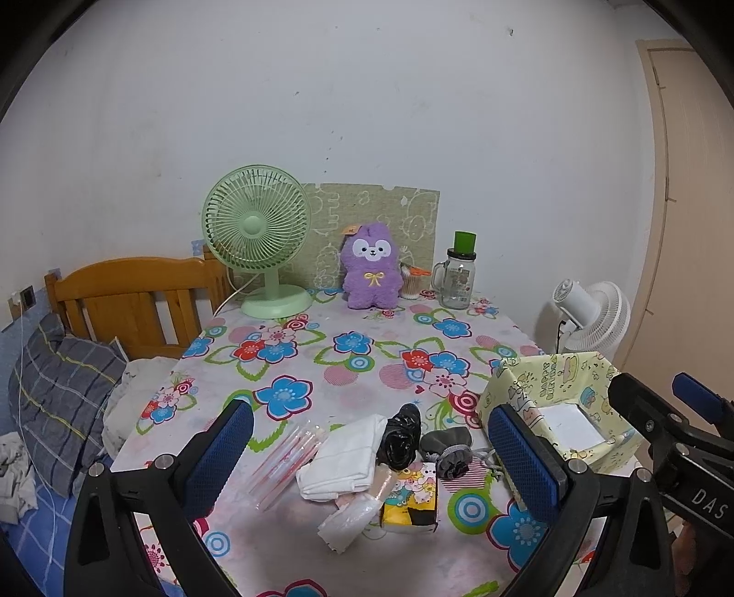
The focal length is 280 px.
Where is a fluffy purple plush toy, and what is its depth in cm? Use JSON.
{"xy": [370, 266], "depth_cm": 64.0}
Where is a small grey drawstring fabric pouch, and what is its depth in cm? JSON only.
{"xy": [447, 452], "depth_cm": 25.8}
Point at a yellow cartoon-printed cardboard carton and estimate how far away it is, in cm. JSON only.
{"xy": [410, 498], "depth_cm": 22.3}
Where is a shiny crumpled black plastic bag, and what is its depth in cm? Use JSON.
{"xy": [401, 434], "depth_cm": 24.3}
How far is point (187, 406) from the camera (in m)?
0.333
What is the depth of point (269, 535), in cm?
19.4
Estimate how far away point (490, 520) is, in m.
0.212
